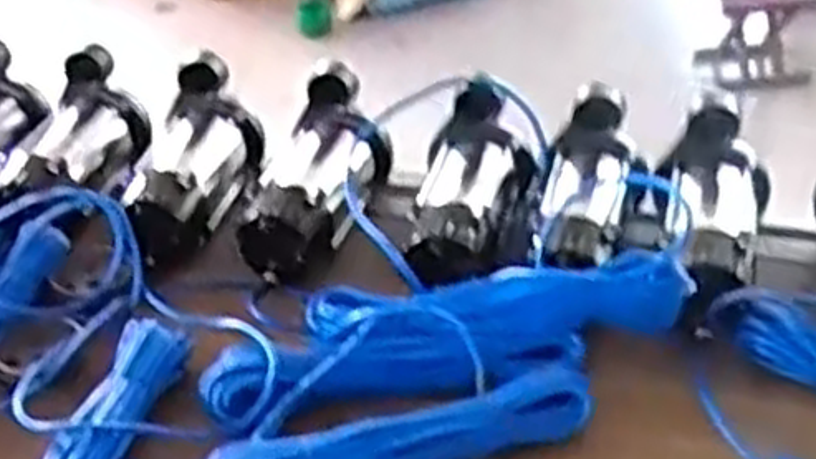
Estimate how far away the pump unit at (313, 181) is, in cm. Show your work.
Edge pixels: (357, 79), (260, 277)
Physical span ≈ 24.5 cm
Apparent span = √((357 - 260)² + (277 - 79)²) = 220 px
Focal length ≈ 1140 px
Depth = focal length × physical span / apparent span = 1140 × 24.5 / 220 = 127.0 cm
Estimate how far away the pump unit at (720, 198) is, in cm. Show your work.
Edge pixels: (716, 90), (698, 336)
Physical span ≈ 24.9 cm
Apparent span = √((716 - 698)² + (336 - 90)²) = 247 px
Depth = focal length × physical span / apparent span = 1140 × 24.9 / 247 = 114.9 cm
